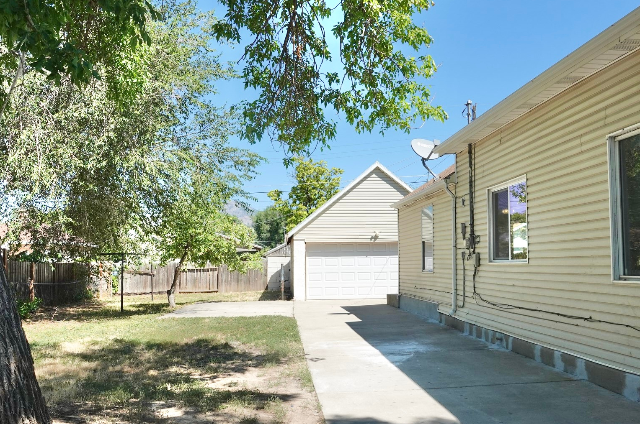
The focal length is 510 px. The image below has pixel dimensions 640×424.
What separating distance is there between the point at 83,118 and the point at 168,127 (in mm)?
3393

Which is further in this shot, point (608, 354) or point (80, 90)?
point (80, 90)

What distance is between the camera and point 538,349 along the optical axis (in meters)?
6.90

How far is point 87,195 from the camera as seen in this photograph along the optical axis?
1261 cm

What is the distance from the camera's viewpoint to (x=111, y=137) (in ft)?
39.1

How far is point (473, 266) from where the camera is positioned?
9.31 meters

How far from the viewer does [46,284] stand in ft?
57.4

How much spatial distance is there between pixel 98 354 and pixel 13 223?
4839 millimetres

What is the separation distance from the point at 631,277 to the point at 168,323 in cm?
1090

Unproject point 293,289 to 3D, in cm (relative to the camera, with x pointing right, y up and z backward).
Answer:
(-106, -318, -2049)

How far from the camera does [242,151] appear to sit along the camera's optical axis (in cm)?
1900

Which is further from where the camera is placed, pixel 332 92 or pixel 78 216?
pixel 78 216

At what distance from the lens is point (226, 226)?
714 inches

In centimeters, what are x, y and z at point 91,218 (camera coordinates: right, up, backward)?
(-576, -18, -1287)

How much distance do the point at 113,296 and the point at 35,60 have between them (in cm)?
2161

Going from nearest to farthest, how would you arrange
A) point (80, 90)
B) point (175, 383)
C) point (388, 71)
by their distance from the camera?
1. point (175, 383)
2. point (388, 71)
3. point (80, 90)

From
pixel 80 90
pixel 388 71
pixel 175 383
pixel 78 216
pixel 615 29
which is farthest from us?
pixel 78 216

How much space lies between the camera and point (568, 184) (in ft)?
21.1

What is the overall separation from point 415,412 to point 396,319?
7.57 m

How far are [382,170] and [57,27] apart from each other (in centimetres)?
1615

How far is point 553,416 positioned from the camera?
4.55 metres

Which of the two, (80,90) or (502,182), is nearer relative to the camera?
(502,182)

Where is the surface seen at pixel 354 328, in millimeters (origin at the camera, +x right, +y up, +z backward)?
(762, -2555, -10958)
